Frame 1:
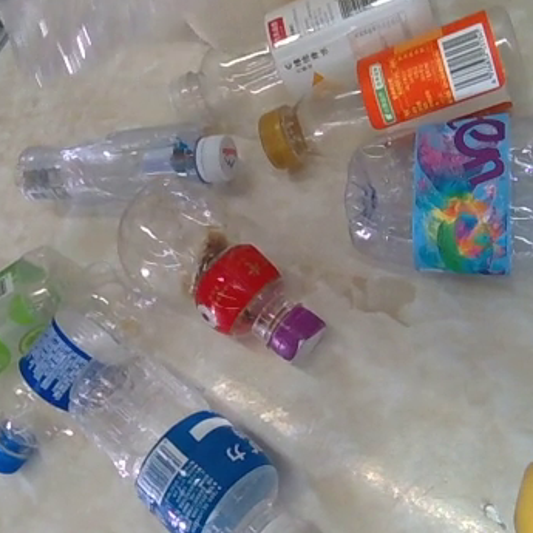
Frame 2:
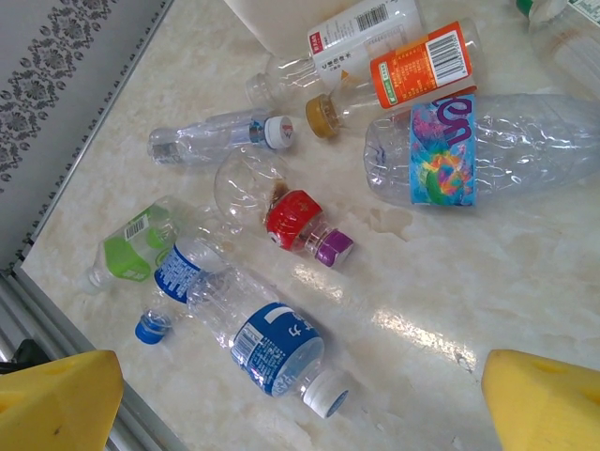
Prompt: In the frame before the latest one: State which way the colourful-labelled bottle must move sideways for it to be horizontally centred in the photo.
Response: right

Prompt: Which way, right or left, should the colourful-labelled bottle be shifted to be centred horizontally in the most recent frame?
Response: left

